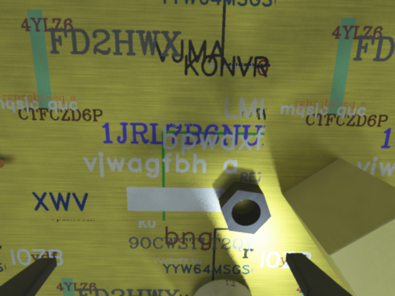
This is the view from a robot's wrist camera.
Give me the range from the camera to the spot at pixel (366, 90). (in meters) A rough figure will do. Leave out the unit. 0.18
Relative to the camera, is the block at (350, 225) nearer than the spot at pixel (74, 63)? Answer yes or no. Yes
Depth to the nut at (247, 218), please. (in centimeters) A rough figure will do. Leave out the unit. 20
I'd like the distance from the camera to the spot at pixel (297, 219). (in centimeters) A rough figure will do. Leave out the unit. 21
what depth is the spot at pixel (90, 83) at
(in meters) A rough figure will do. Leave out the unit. 0.18
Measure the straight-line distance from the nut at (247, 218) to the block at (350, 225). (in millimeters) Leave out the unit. 74
